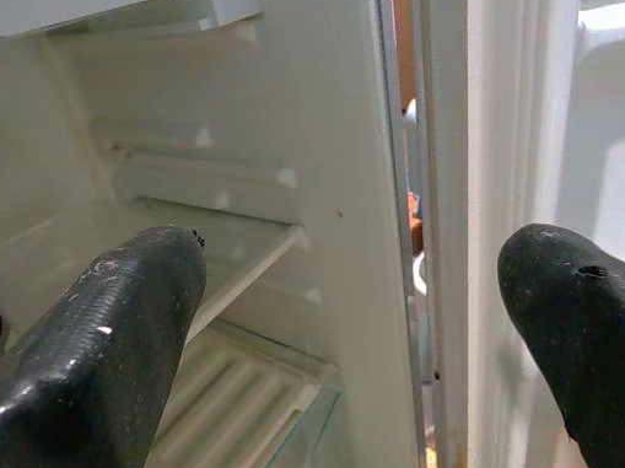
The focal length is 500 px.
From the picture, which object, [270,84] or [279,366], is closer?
[270,84]

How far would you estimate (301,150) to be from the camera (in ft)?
1.24

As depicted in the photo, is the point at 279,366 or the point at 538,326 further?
the point at 279,366

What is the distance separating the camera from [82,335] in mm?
63

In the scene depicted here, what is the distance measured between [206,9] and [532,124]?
209 millimetres

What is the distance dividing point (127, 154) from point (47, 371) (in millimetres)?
476

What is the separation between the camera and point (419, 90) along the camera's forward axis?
0.980ft

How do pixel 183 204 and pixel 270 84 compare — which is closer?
pixel 270 84

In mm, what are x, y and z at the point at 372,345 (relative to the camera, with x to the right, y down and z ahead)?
(57, 104, 464)

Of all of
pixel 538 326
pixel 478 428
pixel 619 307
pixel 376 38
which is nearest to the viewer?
pixel 619 307

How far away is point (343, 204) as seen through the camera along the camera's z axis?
0.39 metres

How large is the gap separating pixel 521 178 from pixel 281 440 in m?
0.33

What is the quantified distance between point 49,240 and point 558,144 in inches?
17.60

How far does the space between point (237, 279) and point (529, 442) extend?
24.5 cm

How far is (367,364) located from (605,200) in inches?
10.44

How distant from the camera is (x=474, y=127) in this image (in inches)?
10.45

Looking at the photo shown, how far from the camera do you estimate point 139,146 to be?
1.584ft

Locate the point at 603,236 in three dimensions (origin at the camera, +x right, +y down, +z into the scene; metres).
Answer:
(0.194, 0.002, 0.323)

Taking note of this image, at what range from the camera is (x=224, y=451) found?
448 mm

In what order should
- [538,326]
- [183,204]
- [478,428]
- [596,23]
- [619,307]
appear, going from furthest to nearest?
[183,204], [478,428], [596,23], [538,326], [619,307]

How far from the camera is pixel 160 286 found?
0.08 meters

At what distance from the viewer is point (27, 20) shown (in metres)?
0.23

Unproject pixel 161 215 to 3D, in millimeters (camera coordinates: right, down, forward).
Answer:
(-154, -19, 513)
